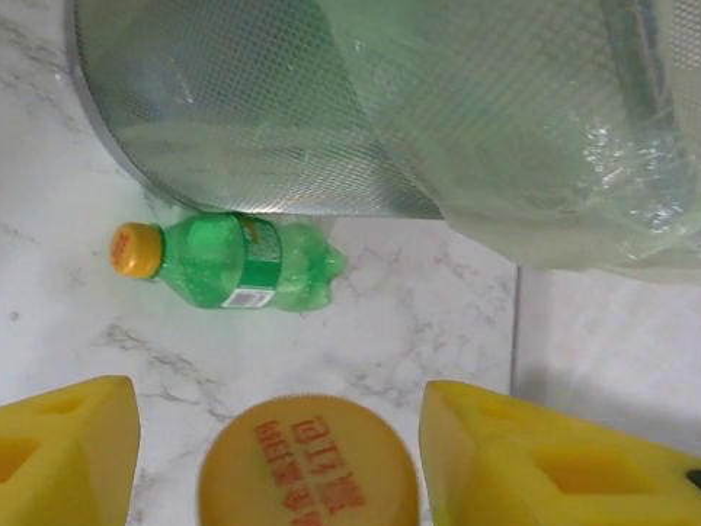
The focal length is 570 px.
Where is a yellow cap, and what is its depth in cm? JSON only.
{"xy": [135, 243], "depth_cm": 30.5}
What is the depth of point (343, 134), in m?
0.210
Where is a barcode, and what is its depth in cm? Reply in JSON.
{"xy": [245, 297], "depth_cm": 33.9}
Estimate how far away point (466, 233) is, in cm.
21.3
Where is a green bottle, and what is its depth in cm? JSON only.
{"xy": [223, 260], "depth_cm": 32.7}
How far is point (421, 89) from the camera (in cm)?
16.6
